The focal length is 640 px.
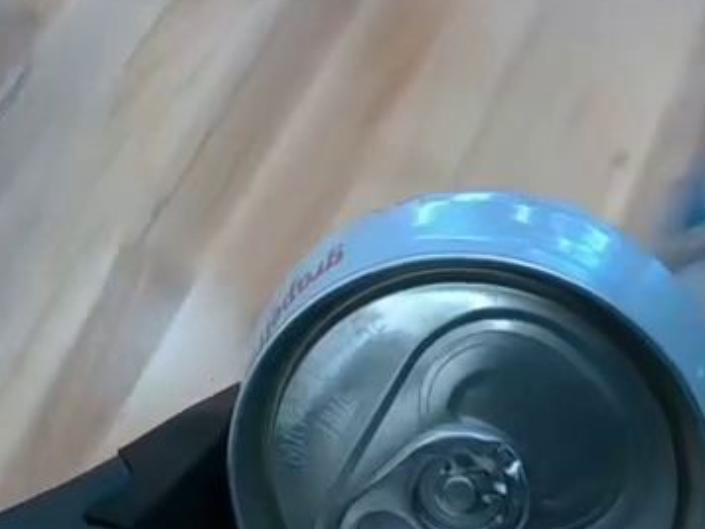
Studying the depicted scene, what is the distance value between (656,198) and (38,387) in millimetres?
328

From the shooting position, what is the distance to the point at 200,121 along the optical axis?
0.338 m

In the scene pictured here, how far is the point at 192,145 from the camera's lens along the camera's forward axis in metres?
0.334

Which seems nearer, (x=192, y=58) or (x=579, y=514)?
(x=579, y=514)

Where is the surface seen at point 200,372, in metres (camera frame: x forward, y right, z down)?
(0.308, -0.071, 0.051)

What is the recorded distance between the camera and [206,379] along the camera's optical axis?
1.007ft

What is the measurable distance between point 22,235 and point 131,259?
0.169ft

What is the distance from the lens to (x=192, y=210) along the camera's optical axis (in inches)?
12.85

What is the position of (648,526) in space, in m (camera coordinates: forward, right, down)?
(0.069, 0.034, 0.030)

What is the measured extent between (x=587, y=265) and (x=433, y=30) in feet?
1.037

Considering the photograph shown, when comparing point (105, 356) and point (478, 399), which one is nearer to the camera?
point (478, 399)

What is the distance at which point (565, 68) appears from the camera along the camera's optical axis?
35.8 cm

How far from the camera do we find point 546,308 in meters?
0.069

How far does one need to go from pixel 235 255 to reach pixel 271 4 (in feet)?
0.460

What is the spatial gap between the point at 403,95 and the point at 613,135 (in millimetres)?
119

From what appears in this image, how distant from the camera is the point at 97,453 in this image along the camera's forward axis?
297 mm

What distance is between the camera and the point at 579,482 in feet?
0.228

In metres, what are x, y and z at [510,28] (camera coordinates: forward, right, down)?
(0.362, 0.090, -0.133)

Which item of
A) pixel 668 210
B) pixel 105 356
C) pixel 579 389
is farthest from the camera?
pixel 668 210

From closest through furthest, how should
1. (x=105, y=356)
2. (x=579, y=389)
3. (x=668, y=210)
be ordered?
(x=579, y=389)
(x=105, y=356)
(x=668, y=210)

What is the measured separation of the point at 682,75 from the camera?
362mm

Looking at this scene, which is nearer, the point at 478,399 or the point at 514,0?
the point at 478,399

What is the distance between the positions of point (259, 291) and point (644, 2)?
0.281 meters
